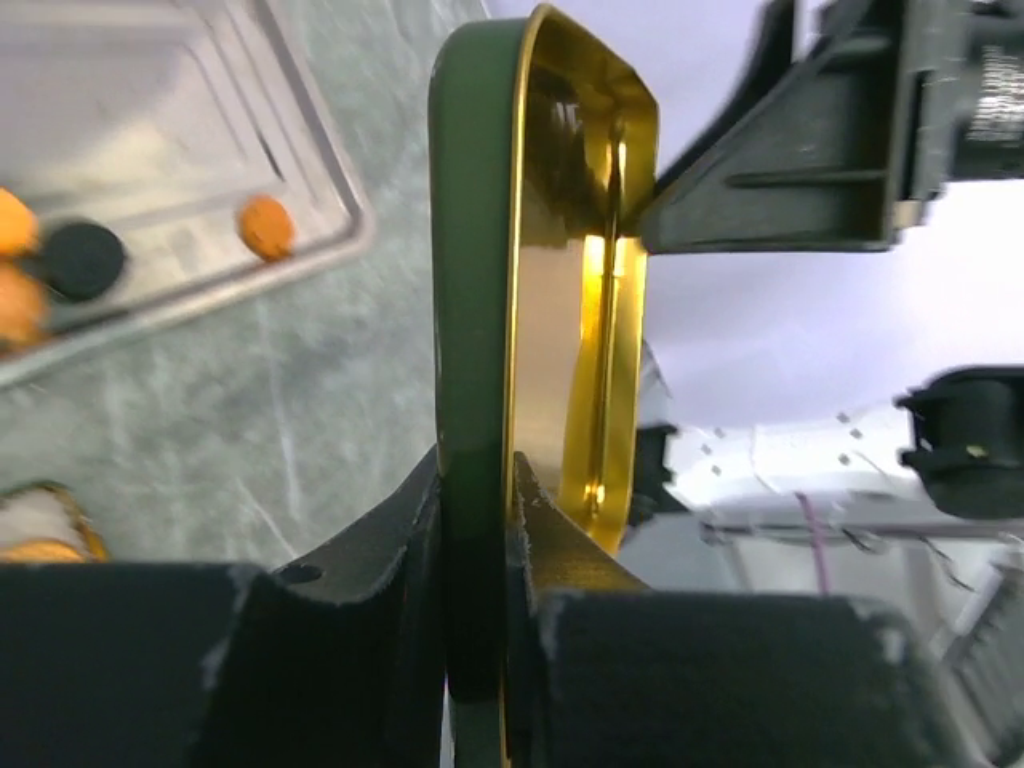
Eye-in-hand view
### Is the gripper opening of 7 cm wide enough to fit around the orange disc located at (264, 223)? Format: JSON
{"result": true}

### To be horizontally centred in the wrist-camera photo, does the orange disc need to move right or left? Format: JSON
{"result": "right"}

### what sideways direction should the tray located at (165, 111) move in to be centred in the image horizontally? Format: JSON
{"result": "right"}

